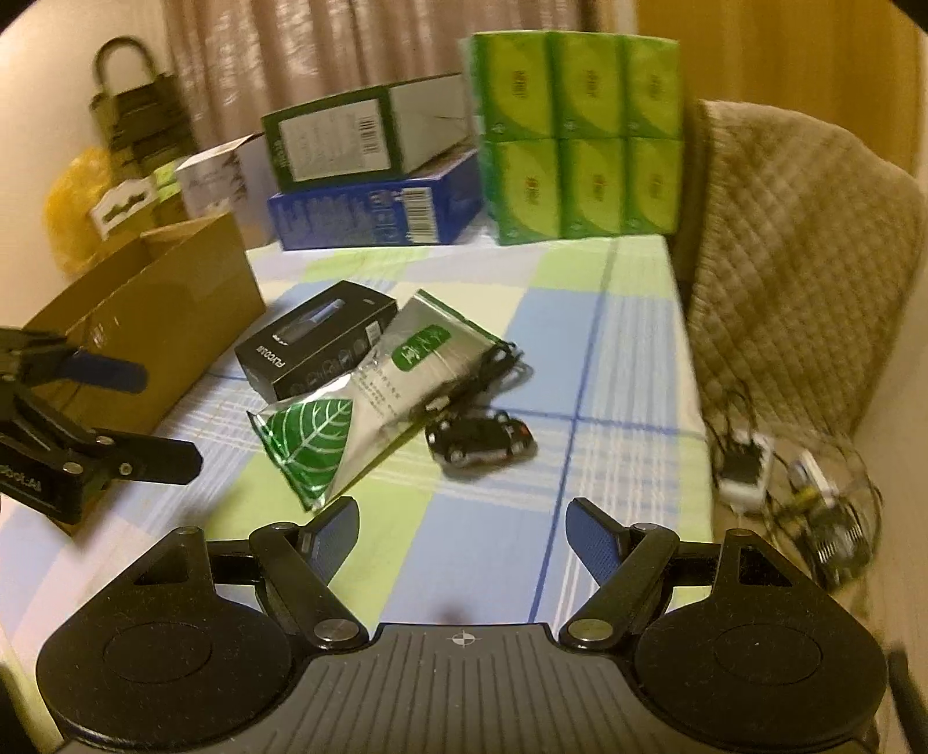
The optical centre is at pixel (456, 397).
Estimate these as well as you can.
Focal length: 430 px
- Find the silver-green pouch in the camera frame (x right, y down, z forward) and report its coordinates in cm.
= (-9.1, 2.4, 26.8)
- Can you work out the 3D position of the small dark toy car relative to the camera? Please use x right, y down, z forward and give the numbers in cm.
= (0.0, 2.4, 26.4)
